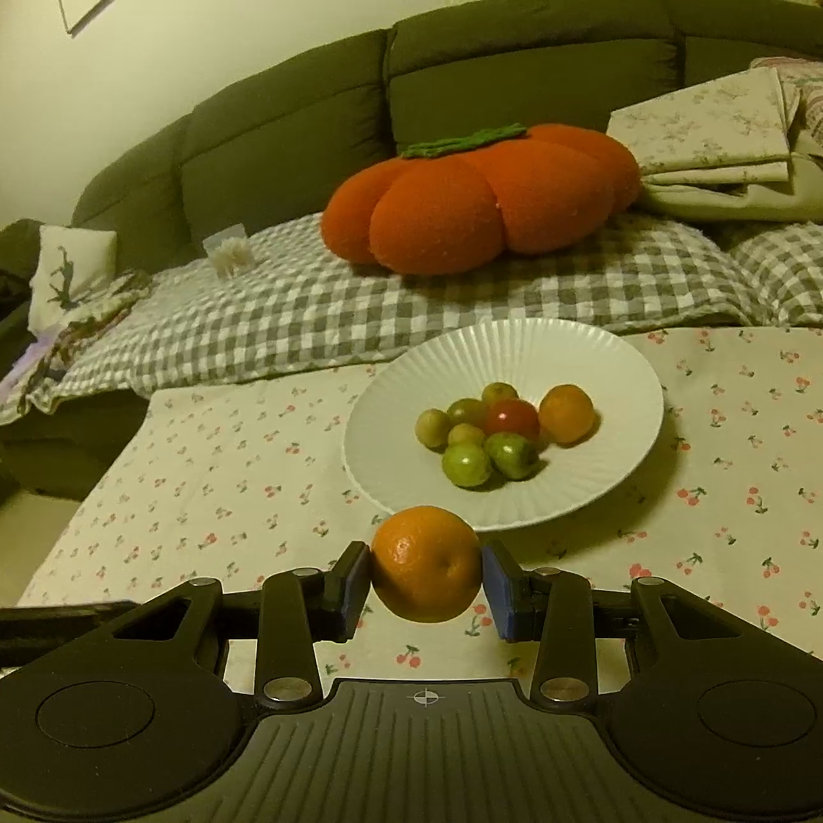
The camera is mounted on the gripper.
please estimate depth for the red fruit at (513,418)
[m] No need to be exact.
About 0.30m
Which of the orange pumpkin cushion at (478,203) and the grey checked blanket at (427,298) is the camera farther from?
The grey checked blanket
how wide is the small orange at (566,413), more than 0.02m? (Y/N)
Y
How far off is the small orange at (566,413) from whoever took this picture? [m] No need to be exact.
About 0.28m
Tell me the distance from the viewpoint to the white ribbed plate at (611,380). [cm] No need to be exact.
About 31cm
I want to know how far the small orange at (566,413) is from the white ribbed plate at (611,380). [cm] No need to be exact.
About 5cm
